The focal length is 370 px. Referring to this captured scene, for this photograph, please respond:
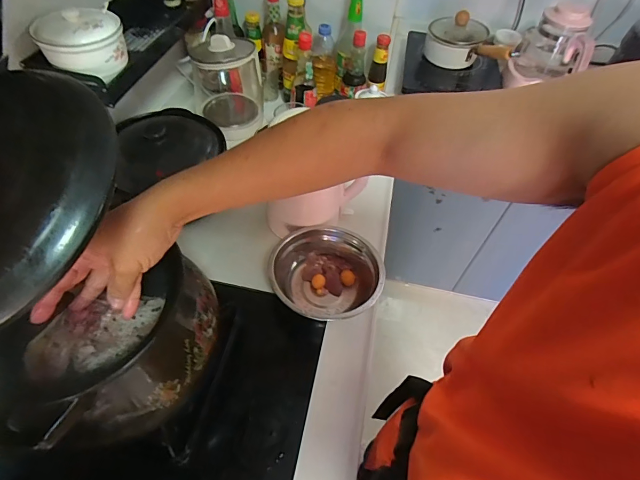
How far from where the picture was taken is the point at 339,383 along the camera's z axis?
623mm

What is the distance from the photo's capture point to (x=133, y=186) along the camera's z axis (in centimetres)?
65.4

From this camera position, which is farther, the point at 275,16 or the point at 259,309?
the point at 275,16

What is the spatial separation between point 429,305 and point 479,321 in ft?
0.656

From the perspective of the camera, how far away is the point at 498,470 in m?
0.252

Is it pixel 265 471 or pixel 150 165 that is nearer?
pixel 265 471

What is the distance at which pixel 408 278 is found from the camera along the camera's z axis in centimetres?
145.1

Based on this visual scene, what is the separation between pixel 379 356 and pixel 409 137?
3.950 ft

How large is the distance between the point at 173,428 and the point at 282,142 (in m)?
0.417

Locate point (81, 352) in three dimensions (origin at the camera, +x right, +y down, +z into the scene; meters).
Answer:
(-0.299, 0.141, 0.481)

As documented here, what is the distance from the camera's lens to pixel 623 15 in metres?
1.229

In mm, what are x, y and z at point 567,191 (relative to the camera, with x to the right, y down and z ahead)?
(192, -38, 283)

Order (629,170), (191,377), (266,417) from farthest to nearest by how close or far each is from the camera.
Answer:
1. (266,417)
2. (191,377)
3. (629,170)

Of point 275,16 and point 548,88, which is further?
point 275,16

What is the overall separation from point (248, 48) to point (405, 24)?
75.7 cm

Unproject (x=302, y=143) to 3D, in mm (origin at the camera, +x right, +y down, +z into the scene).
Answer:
(-16, -95, 360)

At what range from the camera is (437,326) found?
59.24 inches

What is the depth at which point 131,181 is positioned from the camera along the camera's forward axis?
654 mm

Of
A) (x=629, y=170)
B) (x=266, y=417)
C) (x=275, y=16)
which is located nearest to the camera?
(x=629, y=170)

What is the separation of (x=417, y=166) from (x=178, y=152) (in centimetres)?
51.2

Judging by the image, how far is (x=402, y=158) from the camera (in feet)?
1.150

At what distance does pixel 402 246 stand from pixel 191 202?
1.059 m

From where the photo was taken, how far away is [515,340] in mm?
286
